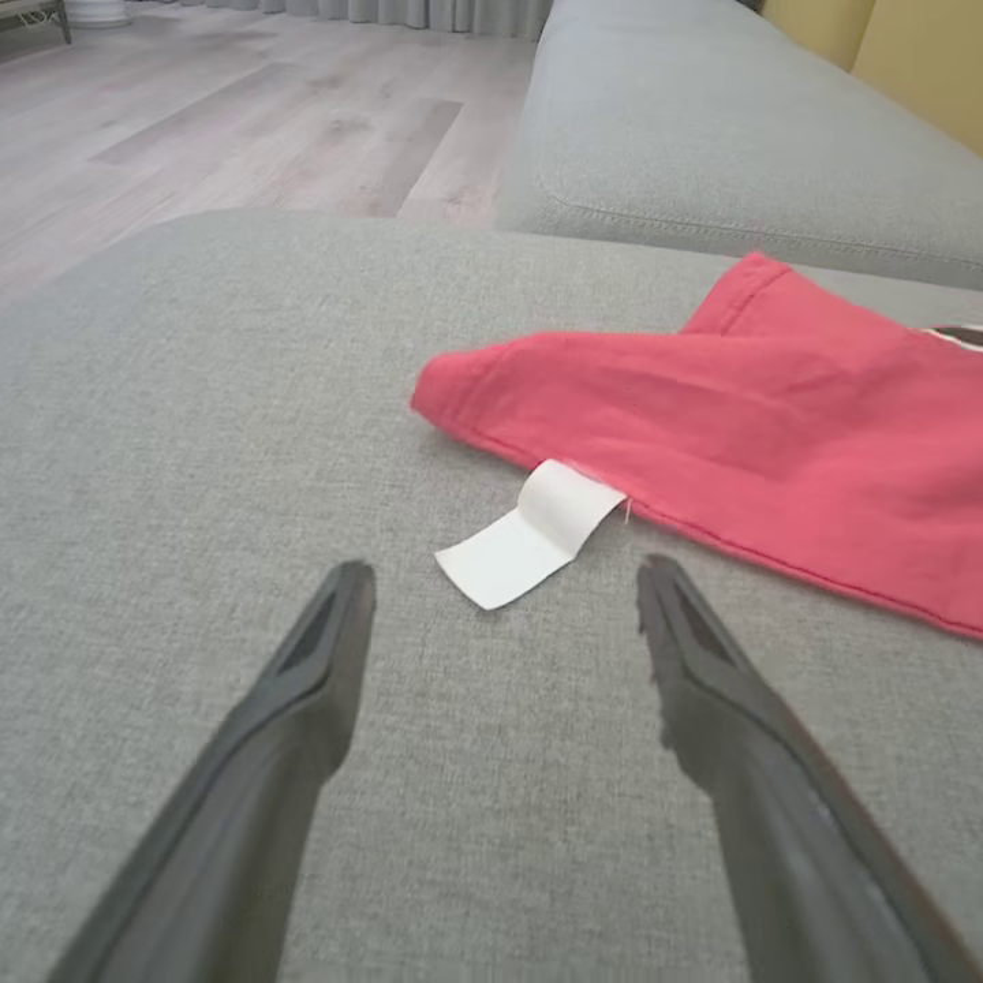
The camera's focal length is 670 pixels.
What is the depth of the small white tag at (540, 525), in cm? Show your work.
Actual size ≈ 5.3 cm
Edges: (462, 591), (593, 481)
Size in the image = sqrt((593 - 462)^2 + (591 - 481)^2) = 171 px
Depth = focal length * actual size / size in the image = 670 * 5.3 / 171 = 20.8 cm
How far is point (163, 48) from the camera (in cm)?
234.5
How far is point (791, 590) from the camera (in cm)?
19.2
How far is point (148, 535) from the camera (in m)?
0.20
